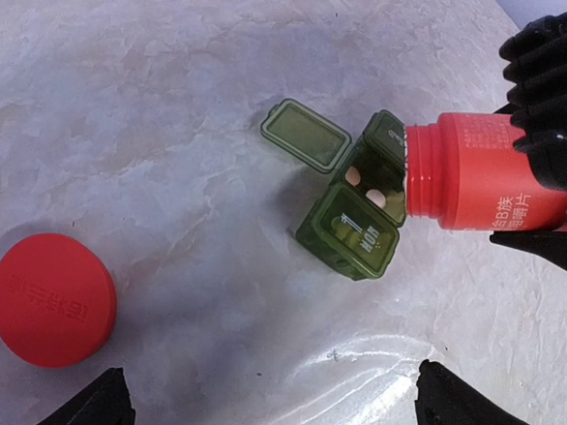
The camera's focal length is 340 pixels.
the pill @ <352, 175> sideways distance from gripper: right 38 mm
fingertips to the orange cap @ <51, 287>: 87 mm
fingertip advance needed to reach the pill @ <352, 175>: 84 mm
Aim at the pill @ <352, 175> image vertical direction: up
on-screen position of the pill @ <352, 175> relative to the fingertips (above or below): above
